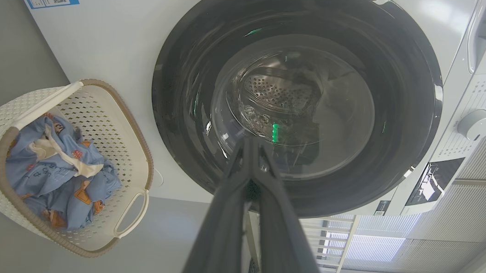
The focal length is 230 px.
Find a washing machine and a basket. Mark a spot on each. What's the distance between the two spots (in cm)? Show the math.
Washing machine: pixel (342, 49), depth ≈ 32.4 cm
Basket: pixel (85, 102), depth ≈ 42.8 cm
Difference across the image ≈ 45.4 cm
Depth difference = 42.8 - 32.4 = 10.4 cm
Straight-line distance = √(difference across the image² + depth difference²) = √(45.4² + 10.4²) = 46.6 cm
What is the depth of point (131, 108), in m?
0.454
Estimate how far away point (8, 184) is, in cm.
25.3
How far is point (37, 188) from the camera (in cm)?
33.9
